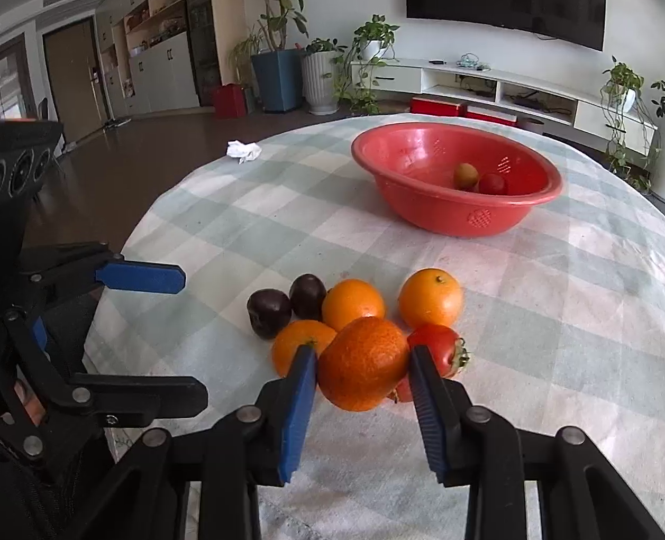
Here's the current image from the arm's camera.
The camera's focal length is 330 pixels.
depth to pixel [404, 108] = 81 in
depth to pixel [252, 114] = 102 in
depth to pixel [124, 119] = 156 in
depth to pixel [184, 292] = 9 in
